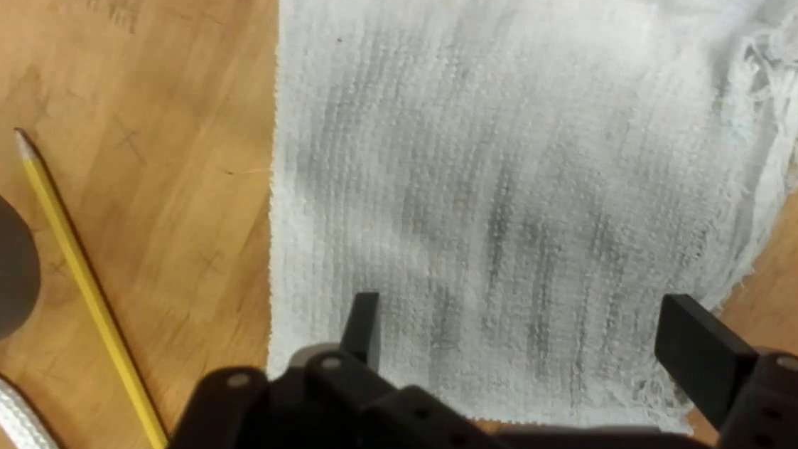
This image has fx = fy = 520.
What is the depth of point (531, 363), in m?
0.238
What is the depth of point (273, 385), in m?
0.113
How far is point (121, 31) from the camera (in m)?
0.231
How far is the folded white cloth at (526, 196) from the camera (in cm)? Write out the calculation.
Real size ≈ 21.8 cm
Edges: (271, 187), (781, 206)
Size in pixels = √((781 - 271)² + (206 - 187)²) = 510 px
Distance = focal length × real size / size in pixels = 520 × 21.8 / 510 = 22.2 cm
